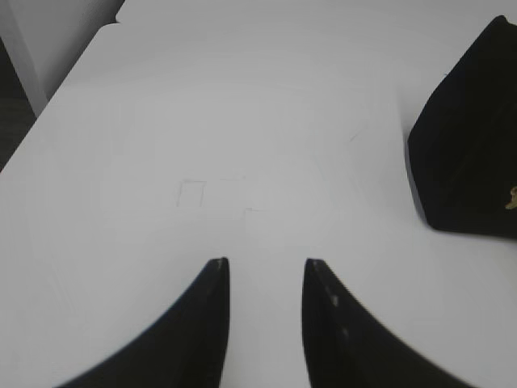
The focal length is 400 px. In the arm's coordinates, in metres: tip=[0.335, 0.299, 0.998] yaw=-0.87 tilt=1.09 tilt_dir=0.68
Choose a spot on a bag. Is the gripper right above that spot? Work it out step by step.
Bag: pixel (468, 154)
Spot straight below the gripper: below the image
Error right in the image ≈ 0.185 m
Error up in the image ≈ 0.197 m
Image right, in the arm's axes = (cos(yaw), sin(yaw)) = (cos(-0.87), sin(-0.87)) = (0.645, -0.764)
Image up, in the arm's axes = (-sin(yaw), cos(yaw)) = (0.764, 0.645)
Move = error right · image right + error up · image up = 0.185 · (0.645, -0.764) + 0.197 · (0.764, 0.645) = (0.270, -0.014) m
Goal = tip + move = (0.335, 0.299) + (0.270, -0.014) = (0.605, 0.285) m
Length of the move = √(0.270² + (-0.014)²) = 0.270 m
Lined up (within 0.02 m)? 0.270 ≥ 0.02, so no
